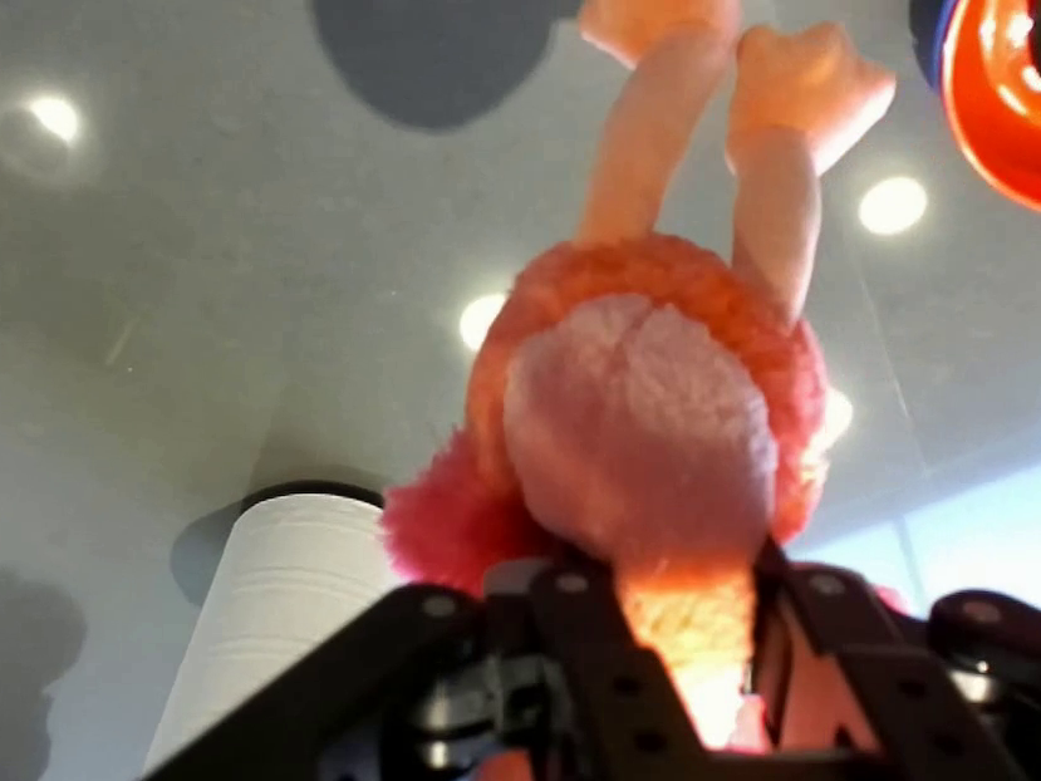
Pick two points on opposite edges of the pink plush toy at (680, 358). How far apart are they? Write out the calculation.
Real span ≈ 5.7 cm
Opposite edges: (504, 307), (822, 399)
Apparent span = √((822 − 504)² + (399 − 307)²) = 331 px
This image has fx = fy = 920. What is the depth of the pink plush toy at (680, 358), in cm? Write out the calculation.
Distance = focal length × real span / apparent span = 920 × 5.7 / 331 = 15.8 cm
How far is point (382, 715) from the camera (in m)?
0.102
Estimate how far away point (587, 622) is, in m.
0.118
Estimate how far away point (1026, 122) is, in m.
0.382
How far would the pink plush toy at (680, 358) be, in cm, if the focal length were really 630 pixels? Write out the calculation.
Distance = focal length × real span / apparent span = 630 × 5.7 / 331 = 10.8 cm
